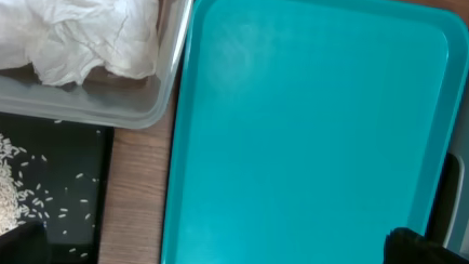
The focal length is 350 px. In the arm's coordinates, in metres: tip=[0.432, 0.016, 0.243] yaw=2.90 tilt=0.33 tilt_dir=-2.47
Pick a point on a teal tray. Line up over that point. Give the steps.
Teal tray: pixel (326, 68)
Spot straight below the gripper: (163, 102)
Error right in the image ≈ 0.164 m
Error up in the image ≈ 0.033 m
Image right, in the arm's axes = (cos(yaw), sin(yaw)) = (cos(2.90), sin(2.90)) = (-0.971, 0.239)
Image up, in the arm's axes = (-sin(yaw), cos(yaw)) = (-0.239, -0.971)
Move = error right × image right + error up × image up = 0.164 × (-0.971, 0.239) + 0.033 × (-0.239, -0.971) = (-0.167, 0.007) m
Target = tip + move = (0.432, 0.016) + (-0.167, 0.007) = (0.265, 0.023) m
Length of the move = √((-0.167)² + 0.007²) = 0.167 m
Lined up before the move (within 0.02 m)? 0.167 ≥ 0.02, so no
